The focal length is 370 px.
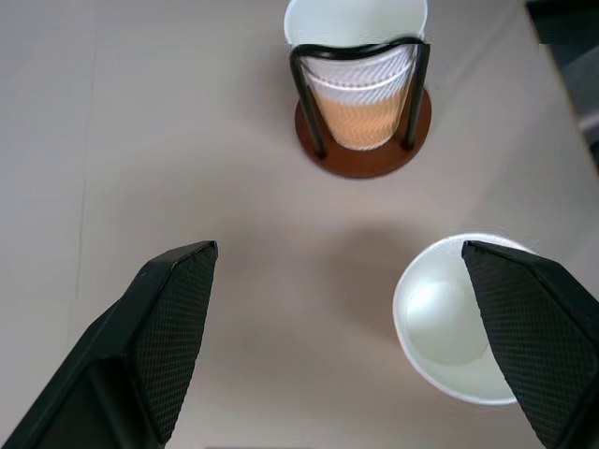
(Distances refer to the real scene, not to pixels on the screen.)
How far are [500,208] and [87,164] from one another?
35.2cm

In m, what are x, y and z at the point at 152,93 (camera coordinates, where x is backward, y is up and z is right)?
(-0.346, 0.126, -0.140)

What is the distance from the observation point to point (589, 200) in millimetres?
246

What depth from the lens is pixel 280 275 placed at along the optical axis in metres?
0.27

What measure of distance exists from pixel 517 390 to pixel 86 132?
39.3 cm

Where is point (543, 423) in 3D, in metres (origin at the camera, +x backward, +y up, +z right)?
(-0.070, -0.038, 0.047)

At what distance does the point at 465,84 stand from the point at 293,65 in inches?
6.16

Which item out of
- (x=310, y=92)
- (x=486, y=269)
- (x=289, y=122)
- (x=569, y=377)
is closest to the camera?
(x=569, y=377)

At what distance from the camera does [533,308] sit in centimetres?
7.3

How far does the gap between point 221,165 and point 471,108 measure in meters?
0.20

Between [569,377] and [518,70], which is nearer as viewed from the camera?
[569,377]

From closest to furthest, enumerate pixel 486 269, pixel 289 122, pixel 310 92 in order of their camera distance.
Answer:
pixel 486 269 → pixel 310 92 → pixel 289 122

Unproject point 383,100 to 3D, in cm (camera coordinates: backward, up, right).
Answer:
(-21.9, 7.5, 5.0)

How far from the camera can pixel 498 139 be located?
270 mm

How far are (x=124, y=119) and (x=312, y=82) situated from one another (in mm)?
215

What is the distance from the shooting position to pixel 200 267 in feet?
0.30

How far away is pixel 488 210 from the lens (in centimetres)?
25.8

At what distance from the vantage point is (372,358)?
24.5cm

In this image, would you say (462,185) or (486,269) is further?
(462,185)

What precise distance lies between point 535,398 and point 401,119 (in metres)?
0.23

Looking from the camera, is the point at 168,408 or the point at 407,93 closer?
the point at 168,408

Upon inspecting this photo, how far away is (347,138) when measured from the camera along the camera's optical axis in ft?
0.87

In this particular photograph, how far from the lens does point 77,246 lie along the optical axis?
320 millimetres
